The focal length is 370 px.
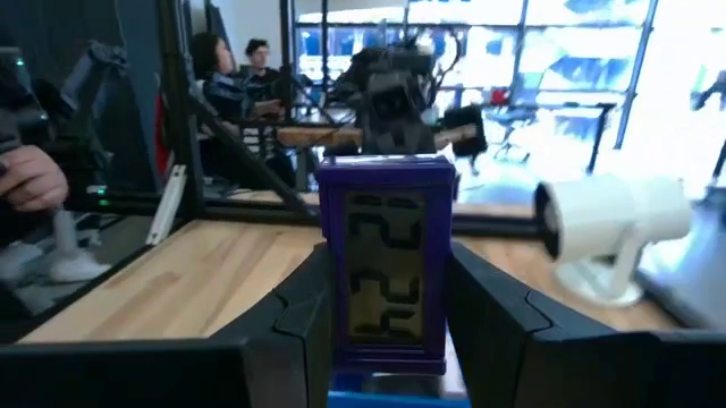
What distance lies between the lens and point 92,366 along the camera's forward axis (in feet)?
0.111

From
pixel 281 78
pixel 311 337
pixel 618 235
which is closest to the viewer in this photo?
pixel 311 337

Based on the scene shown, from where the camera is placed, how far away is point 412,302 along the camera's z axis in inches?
4.06

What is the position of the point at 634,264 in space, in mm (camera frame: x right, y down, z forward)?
(339, 79, 454)

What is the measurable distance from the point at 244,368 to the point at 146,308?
0.490 metres

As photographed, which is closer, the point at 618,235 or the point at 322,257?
the point at 322,257

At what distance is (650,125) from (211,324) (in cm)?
441.0

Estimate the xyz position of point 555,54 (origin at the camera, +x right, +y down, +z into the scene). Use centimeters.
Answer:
(192.6, -144.8, 363.6)

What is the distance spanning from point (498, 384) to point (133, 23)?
11.661ft

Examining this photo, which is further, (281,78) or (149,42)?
(149,42)

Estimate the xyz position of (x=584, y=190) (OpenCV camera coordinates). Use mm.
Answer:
(274, -12, 450)

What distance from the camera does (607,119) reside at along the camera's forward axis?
3.683 metres

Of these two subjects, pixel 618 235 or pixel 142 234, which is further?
pixel 142 234

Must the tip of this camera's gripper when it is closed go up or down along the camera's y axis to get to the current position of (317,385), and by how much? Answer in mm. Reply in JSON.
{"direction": "down", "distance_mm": 17}

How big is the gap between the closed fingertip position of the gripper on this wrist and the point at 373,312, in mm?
15

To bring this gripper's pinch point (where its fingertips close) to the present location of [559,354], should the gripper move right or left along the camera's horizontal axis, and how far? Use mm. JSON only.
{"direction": "right", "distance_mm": 19}

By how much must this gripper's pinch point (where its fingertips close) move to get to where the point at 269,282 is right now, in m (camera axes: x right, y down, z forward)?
(-0.135, 0.093, 0.394)

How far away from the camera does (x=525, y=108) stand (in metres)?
3.810

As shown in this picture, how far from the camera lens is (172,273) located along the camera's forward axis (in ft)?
1.699

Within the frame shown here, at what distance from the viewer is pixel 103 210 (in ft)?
2.454

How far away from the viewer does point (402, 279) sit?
0.333ft

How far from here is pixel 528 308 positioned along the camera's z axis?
68 millimetres

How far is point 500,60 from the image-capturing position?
372.4 cm

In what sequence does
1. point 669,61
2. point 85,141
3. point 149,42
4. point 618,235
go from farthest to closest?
point 669,61 > point 149,42 > point 85,141 > point 618,235

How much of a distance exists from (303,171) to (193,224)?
105.5 centimetres

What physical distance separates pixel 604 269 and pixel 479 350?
50.9 centimetres

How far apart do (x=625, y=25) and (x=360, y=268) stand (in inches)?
176.58
